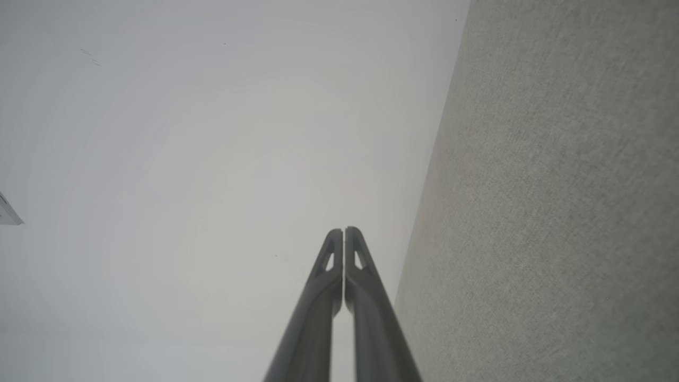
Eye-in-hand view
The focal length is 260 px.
What's the distance to the point at (490,22) from the camera position? Answer in centimeters. A rough figure will do. Don't use digits. Twenty-four centimetres.
What's the distance to the point at (237,356) from the camera position? Answer in centimeters. A rough figure will do. Don't use digits. Eighty centimetres.
What's the distance to the point at (534,195) from the camera position? Answer in centimeters. A rough figure will do. Don't use digits. Seventeen centimetres.
What's the distance to the point at (129,161) from the camera position? Answer in centimeters. A rough figure will do. Don't use digits. Fifty-three centimetres.
What's the distance to the point at (129,116) from the camera position? Answer in centimeters. A rough figure will do. Don't use digits. Forty-nine centimetres.
